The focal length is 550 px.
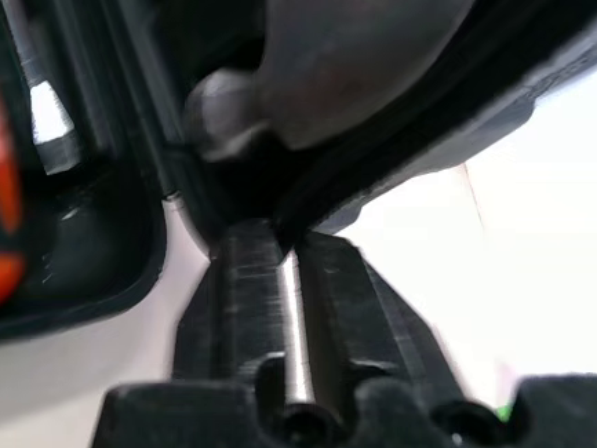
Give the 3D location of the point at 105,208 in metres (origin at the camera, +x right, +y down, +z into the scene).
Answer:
(-0.053, -0.004, 0.144)

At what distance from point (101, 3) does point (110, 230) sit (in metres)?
0.067

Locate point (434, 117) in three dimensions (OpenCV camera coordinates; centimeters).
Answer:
(2.2, -1.7, 9.0)

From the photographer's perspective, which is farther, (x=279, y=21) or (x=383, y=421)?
(x=279, y=21)

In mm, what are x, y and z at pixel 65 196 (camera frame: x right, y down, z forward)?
(-63, -7, 142)

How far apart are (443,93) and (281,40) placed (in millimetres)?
34

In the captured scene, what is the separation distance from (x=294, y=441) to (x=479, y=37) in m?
0.068

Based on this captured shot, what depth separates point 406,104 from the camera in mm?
91

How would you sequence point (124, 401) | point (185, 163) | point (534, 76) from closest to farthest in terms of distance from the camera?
point (124, 401)
point (534, 76)
point (185, 163)

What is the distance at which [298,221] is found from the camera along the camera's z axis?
111mm

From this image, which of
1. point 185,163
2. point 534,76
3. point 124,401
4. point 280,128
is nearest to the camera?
point 124,401

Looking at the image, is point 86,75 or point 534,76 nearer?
point 534,76

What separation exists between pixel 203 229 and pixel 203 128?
26mm

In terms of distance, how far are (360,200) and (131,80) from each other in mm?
80

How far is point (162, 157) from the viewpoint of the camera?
0.143 meters

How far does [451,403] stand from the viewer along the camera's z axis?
0.225ft

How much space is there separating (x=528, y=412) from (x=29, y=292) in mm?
110

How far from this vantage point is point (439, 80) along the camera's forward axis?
90 mm

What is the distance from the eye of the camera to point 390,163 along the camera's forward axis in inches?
3.75

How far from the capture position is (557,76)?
9.5cm

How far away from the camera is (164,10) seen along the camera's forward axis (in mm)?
147

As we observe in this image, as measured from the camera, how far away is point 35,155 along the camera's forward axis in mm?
133

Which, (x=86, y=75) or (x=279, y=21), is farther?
(x=86, y=75)
